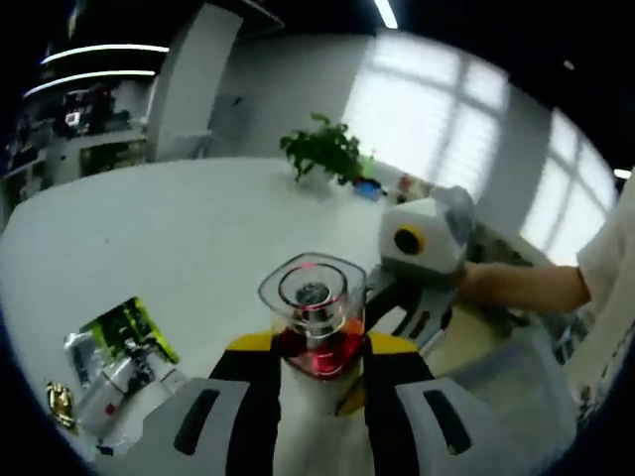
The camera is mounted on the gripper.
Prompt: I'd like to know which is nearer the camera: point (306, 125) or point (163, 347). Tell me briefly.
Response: In the depth comparison of point (306, 125) and point (163, 347), the closer one is point (163, 347).

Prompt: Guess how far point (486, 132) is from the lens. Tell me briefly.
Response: Seen from the camera, point (486, 132) lies at a depth of 1.56 meters.

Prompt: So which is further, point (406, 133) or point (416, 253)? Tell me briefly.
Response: Comparing point (406, 133) with point (416, 253), the object at greater depth is point (406, 133).

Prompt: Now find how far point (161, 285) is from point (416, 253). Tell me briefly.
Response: The straight-line distance between point (416, 253) and point (161, 285) is 0.34 meters.

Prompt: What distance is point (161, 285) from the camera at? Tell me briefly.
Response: The depth of point (161, 285) is 0.25 meters.

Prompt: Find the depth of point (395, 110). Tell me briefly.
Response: Along the camera's viewing axis, point (395, 110) is 1.94 meters out.

